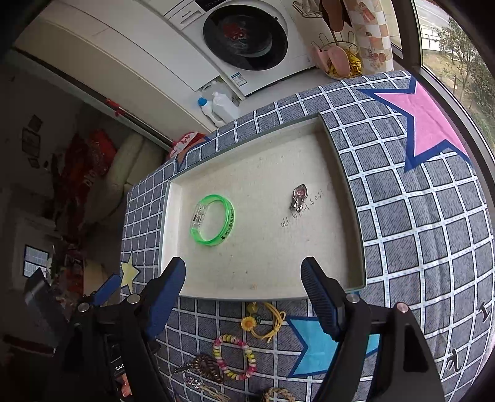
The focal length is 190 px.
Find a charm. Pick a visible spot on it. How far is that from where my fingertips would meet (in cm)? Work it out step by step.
Where the fingertips would meet: at (243, 263), depth ≈ 12.9 cm
Charm: at (298, 198), depth ≈ 21.9 cm
Forward = object depth - fingertip depth = 21.9 - 12.9 = 9.0 cm
Right of the fingertips ≈ 6.5 cm
Down from the fingertips ≈ -5.2 cm
Total distance = √(forward² + right² + down²) = √(9.0² + 6.5² + (-5.2)²) = 12.3 cm
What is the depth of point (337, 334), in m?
0.060
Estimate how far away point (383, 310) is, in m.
0.062
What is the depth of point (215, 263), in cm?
26.3
